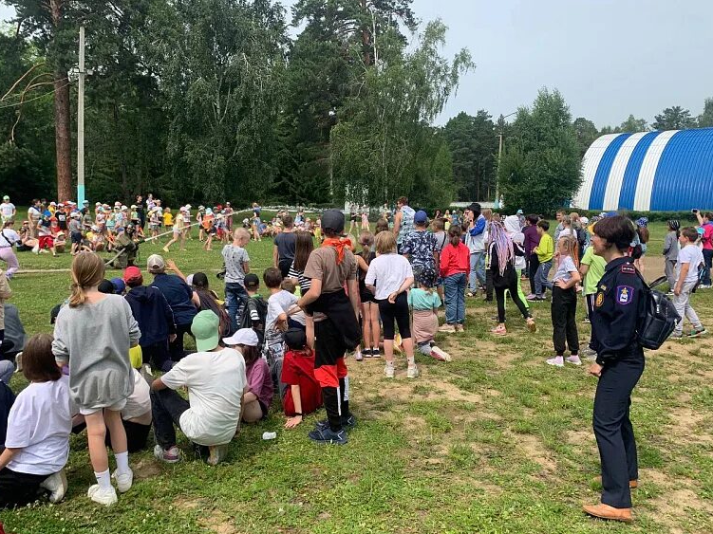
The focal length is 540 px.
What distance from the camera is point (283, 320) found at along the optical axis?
18.5ft

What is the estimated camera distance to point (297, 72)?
39.6 metres

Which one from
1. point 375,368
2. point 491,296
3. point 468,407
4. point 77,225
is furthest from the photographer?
point 77,225

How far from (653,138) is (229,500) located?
49605 millimetres

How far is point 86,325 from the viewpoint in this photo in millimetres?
3648

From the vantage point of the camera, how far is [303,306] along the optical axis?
185 inches

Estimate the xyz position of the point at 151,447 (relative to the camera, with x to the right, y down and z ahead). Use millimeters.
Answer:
(-1784, 1569, 4681)

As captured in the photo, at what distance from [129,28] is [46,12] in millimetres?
4048

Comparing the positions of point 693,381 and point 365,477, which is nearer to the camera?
point 365,477

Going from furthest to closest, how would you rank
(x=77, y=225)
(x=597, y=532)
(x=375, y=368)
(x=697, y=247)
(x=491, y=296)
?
(x=77, y=225), (x=491, y=296), (x=697, y=247), (x=375, y=368), (x=597, y=532)

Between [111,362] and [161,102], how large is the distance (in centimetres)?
3125

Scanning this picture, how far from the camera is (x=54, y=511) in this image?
3.65 metres

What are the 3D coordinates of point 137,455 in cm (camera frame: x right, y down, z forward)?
(-184, 159, 452)

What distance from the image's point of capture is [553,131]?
42272 millimetres

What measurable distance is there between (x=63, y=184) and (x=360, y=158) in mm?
16247

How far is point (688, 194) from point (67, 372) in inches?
1767

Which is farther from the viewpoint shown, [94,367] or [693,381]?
[693,381]

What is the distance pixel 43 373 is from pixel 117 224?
17311mm

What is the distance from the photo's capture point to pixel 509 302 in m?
11.4

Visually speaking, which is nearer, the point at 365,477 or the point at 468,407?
the point at 365,477

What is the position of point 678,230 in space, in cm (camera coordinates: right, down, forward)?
(603, -69, 1015)

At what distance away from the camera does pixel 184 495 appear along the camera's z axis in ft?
12.8

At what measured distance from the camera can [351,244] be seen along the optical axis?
568 centimetres
